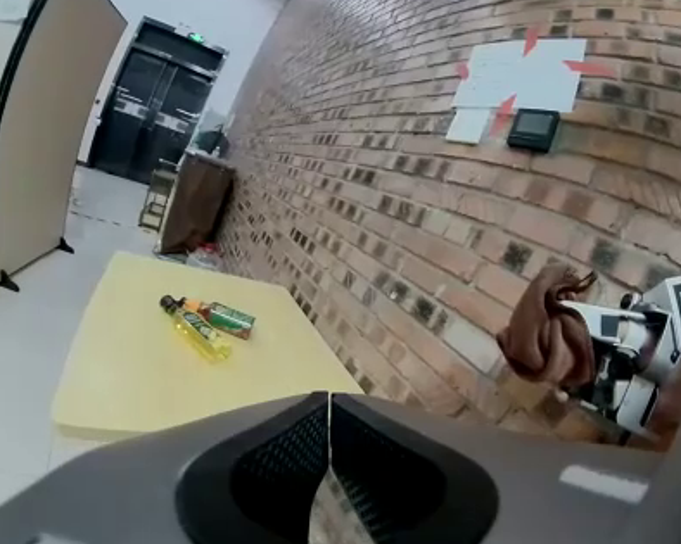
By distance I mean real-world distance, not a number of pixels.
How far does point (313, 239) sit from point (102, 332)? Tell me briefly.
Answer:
Roughly 709mm.
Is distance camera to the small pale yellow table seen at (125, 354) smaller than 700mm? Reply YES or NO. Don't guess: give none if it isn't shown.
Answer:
YES
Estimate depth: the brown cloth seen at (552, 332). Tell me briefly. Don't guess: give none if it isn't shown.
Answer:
I'd estimate 201mm.
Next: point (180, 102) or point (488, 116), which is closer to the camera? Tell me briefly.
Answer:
Point (488, 116) is nearer the lens.
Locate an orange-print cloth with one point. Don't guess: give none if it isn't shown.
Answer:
none
